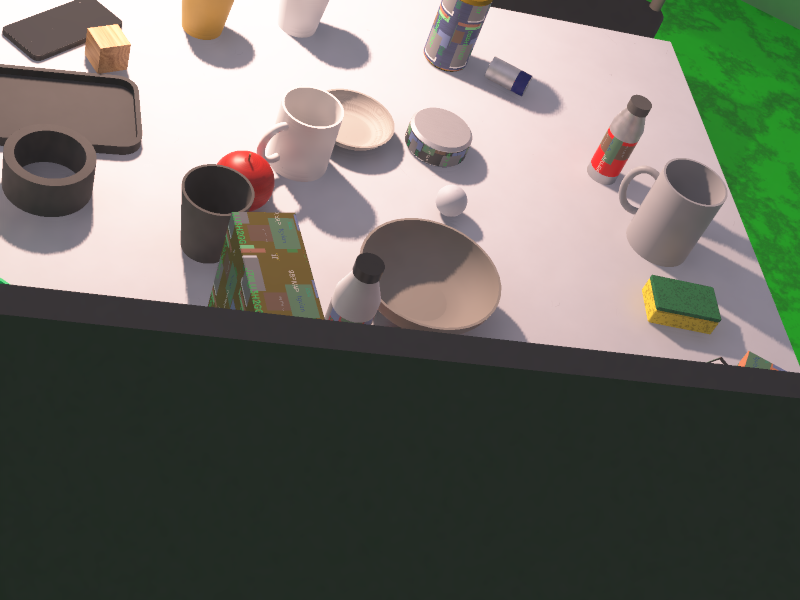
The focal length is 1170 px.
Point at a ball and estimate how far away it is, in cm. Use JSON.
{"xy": [451, 200], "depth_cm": 143.5}
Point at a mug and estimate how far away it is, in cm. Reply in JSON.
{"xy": [671, 213], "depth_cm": 146.1}
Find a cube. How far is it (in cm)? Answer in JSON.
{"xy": [107, 48], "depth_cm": 142.9}
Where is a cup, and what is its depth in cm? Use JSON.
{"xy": [214, 197], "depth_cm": 130.2}
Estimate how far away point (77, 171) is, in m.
1.326
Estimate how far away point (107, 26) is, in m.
1.454
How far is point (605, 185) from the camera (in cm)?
159.9
